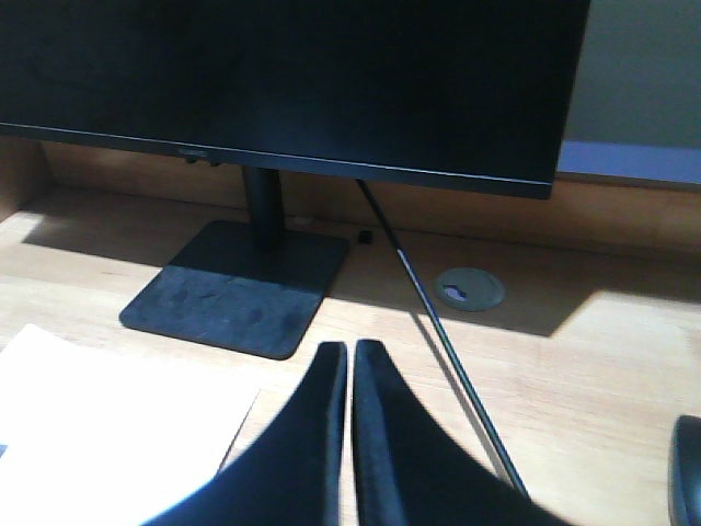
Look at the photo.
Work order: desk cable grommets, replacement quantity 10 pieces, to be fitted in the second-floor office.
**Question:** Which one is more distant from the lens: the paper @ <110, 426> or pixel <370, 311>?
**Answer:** Pixel <370, 311>.

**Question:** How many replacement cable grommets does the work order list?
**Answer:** 10 pieces

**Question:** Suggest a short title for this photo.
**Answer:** Sunlit desk with a monitor

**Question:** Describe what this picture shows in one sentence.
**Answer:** A gripper's dark fingers point toward a light wooden desk with a black monitor, a thin dark rod leaning beneath it, white paper on the left and a round grommet set into the desktop.

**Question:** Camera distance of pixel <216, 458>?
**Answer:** 386 millimeters.

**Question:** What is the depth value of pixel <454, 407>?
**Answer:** 420 millimeters.

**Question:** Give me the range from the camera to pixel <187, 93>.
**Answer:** 406 millimeters.

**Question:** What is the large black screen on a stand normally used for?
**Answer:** It is used to display images and text from a computer.

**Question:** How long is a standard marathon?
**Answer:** A standard marathon is about 42.2 kilometres long.

